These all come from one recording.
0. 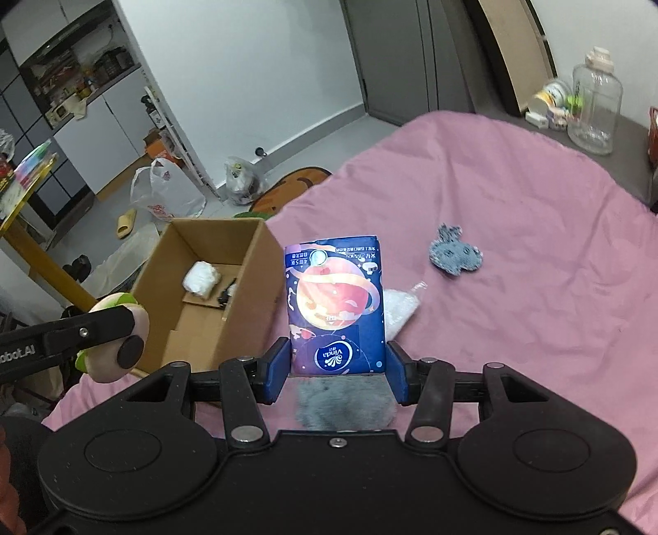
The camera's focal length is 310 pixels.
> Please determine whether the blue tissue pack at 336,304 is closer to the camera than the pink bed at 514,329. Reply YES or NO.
YES
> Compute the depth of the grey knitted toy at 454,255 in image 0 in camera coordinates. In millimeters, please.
320 millimeters
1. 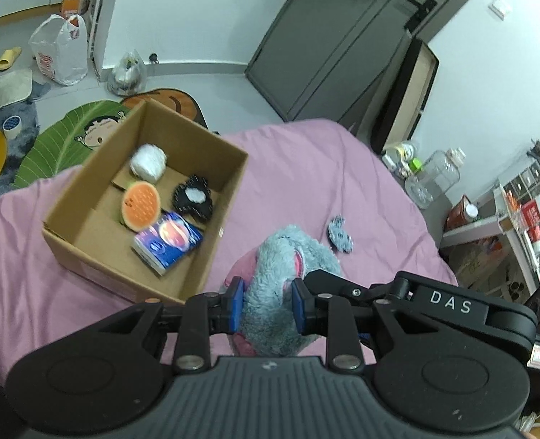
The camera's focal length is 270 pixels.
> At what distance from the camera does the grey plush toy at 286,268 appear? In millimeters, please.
146 millimeters
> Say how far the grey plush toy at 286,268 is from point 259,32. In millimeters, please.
1553 millimeters
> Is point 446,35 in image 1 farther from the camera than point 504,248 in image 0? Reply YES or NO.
YES
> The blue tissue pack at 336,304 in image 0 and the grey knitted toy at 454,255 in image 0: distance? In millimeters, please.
229 millimeters
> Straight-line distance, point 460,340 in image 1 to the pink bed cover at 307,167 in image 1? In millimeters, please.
463 millimeters
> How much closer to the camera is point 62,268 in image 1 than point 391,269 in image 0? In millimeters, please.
132 millimeters
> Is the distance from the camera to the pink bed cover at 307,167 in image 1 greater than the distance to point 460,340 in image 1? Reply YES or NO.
YES
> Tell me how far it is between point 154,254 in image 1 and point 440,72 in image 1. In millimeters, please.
1144 millimeters
